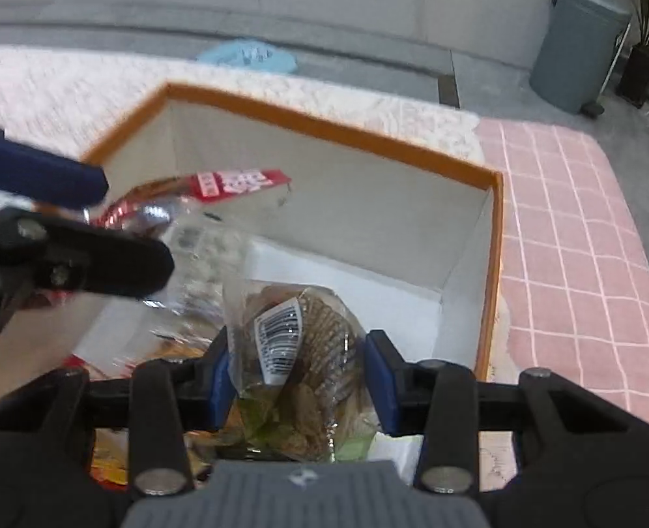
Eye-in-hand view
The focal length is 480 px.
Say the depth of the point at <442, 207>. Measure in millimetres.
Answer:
276
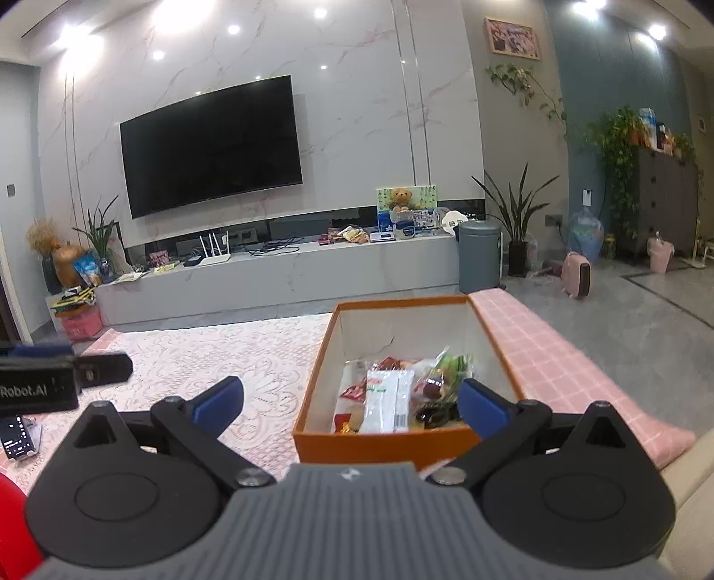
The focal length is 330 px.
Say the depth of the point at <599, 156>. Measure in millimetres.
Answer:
1797
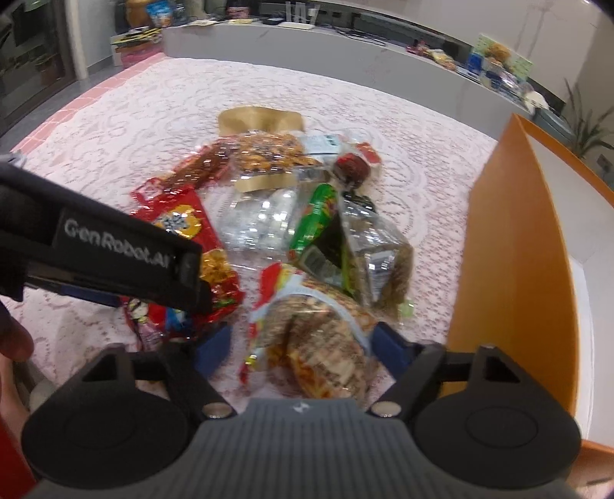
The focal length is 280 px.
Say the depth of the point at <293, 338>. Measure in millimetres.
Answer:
139
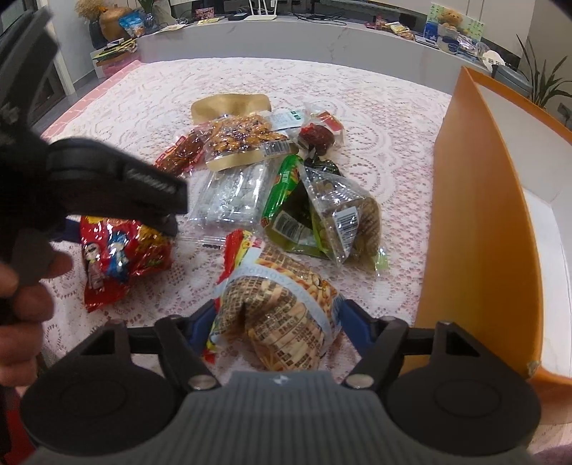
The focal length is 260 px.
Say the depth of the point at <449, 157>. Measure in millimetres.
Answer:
204
